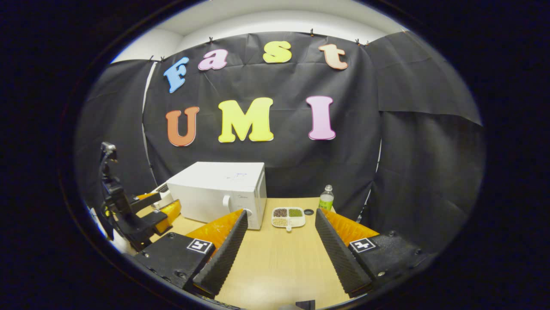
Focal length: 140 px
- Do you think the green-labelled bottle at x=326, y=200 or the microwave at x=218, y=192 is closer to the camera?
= microwave
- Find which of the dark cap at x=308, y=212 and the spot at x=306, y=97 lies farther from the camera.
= spot at x=306, y=97
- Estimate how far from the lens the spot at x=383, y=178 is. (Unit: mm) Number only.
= 710
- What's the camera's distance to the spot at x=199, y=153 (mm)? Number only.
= 868
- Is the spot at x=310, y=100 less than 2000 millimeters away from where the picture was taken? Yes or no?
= yes
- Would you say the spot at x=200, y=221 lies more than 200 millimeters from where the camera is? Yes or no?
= yes
